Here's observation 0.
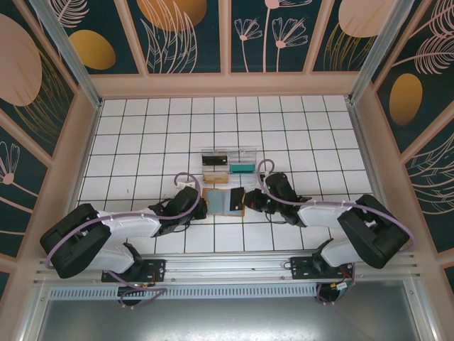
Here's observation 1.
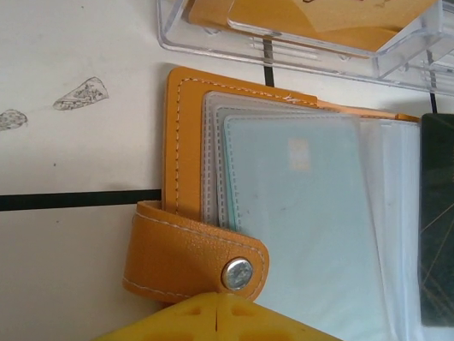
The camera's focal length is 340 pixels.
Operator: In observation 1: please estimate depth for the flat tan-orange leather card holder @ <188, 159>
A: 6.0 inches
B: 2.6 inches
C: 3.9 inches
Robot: C: 3.9 inches
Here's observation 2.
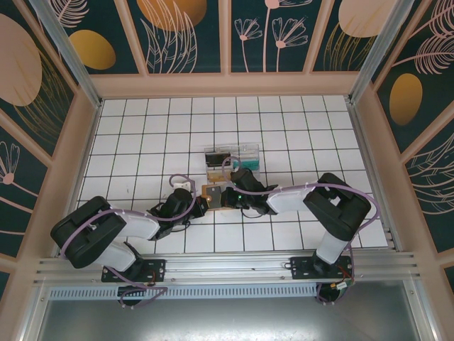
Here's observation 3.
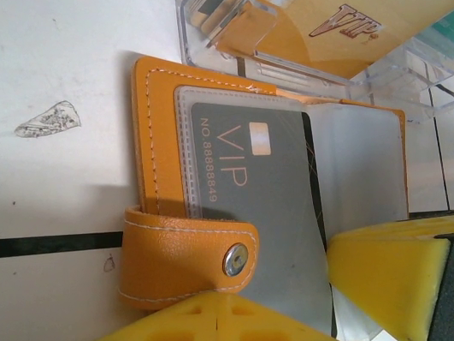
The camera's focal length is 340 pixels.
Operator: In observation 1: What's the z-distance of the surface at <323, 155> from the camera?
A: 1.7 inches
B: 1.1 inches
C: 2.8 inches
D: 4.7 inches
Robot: D: 4.7 inches
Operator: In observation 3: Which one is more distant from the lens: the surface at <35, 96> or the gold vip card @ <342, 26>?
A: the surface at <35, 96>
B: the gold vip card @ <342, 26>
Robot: B: the gold vip card @ <342, 26>
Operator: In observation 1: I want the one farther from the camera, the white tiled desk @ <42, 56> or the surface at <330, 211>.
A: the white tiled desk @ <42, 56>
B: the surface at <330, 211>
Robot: B: the surface at <330, 211>
